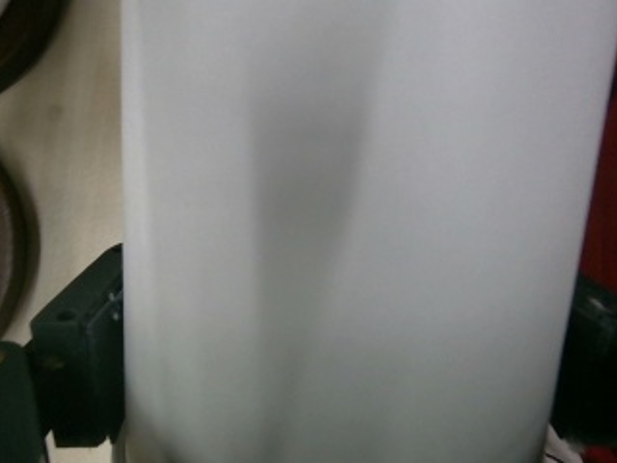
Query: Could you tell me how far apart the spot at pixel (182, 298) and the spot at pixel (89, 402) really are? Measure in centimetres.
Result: About 2.6 centimetres.
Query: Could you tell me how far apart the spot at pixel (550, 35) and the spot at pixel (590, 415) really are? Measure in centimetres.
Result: About 5.7 centimetres.
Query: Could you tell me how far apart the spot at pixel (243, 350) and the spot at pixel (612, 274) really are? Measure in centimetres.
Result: About 19.4 centimetres.
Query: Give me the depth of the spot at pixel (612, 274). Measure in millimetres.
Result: About 189 millimetres.
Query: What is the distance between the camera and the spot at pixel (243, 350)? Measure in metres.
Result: About 0.054 metres.
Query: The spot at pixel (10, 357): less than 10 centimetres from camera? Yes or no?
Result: Yes.
